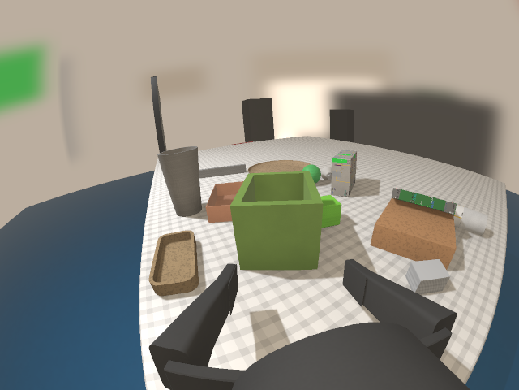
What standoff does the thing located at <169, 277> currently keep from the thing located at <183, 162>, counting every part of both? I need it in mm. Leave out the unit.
74
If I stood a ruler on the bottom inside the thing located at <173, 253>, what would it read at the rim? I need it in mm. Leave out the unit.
11
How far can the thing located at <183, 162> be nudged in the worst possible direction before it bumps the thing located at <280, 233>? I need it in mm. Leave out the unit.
99
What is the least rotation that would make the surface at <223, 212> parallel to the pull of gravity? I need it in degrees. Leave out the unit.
0
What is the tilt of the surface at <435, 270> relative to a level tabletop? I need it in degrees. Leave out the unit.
0
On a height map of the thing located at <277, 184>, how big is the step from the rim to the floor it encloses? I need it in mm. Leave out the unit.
67
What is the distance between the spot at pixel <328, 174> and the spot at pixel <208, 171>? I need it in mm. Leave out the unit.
310
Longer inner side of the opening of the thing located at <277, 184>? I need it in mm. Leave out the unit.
85
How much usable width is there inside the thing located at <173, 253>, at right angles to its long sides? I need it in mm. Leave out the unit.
41
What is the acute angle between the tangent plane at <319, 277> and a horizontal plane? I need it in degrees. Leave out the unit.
0
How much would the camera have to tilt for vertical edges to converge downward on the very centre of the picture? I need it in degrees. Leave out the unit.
68
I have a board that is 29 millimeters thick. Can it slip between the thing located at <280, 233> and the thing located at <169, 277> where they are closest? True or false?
true
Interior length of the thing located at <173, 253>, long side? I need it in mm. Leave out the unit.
91
